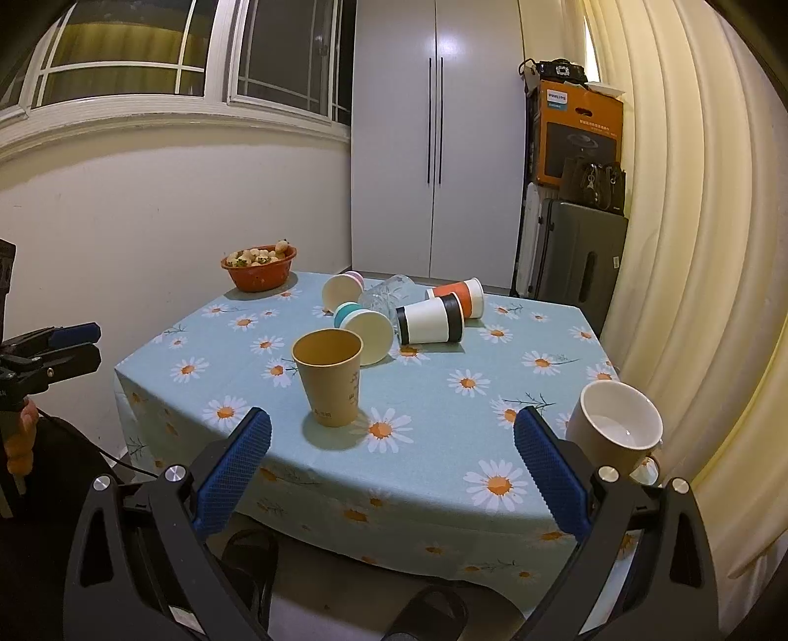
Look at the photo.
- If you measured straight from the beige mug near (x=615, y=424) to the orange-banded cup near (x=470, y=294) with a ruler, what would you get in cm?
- about 31.0 cm
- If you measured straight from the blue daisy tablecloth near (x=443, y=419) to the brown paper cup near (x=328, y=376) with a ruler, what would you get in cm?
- about 13.7 cm
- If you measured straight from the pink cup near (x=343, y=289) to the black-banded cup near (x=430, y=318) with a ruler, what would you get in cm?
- about 17.5 cm
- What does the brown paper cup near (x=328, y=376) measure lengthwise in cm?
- about 10.3 cm
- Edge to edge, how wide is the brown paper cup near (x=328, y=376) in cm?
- about 5.6 cm
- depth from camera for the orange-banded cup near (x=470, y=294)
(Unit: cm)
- about 49.1 cm
